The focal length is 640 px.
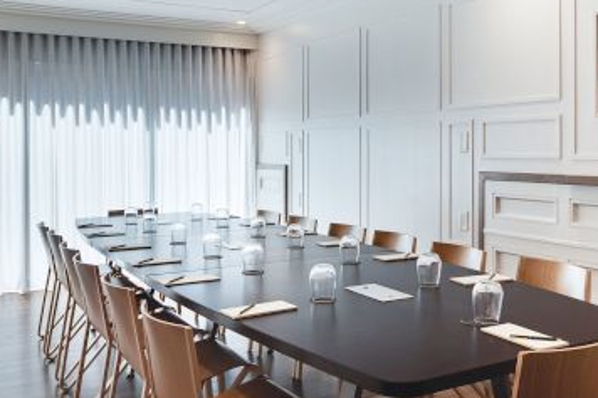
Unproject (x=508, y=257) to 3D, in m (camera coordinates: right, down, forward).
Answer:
(1.39, 0.39, 4.22)

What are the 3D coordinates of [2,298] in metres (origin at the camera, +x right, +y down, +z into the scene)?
(-2.80, 0.93, 6.39)

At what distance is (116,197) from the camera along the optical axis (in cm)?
699

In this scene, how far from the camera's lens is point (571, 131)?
12.2 feet

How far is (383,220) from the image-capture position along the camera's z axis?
18.0 ft

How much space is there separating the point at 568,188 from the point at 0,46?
215 inches

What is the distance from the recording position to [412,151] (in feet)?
16.6

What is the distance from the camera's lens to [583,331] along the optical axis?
6.55 ft

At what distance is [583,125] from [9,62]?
5404 mm

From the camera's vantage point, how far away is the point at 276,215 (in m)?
5.33

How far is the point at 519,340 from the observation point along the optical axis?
6.21 feet

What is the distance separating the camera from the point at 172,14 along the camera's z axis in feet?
21.7

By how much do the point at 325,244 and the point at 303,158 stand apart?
116 inches

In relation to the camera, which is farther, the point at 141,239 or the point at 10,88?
the point at 10,88

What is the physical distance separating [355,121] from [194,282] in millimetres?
3335

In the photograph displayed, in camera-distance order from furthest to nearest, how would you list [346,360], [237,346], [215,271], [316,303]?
[237,346]
[215,271]
[316,303]
[346,360]

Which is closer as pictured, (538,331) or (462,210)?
(538,331)

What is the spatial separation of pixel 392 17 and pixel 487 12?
3.63ft

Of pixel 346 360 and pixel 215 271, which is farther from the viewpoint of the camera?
pixel 215 271

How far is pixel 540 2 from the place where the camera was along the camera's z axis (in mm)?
3862

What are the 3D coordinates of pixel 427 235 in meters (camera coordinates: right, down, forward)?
(1.00, 0.28, 4.92)

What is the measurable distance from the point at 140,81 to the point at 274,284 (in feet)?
16.0

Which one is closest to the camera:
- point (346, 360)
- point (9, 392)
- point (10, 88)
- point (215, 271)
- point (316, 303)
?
point (346, 360)
